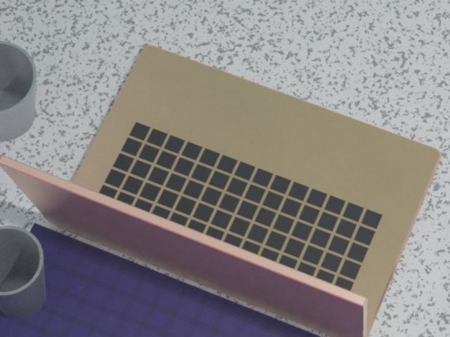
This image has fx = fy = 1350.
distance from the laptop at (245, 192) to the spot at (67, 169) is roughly 0.18 m
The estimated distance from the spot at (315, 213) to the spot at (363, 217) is 0.05 m.
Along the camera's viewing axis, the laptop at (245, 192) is 1.32 m out.
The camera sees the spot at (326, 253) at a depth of 1.29 m.
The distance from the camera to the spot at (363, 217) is 1.30 m.
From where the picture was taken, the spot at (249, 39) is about 1.41 m away.
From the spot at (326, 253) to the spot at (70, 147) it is 0.28 m.
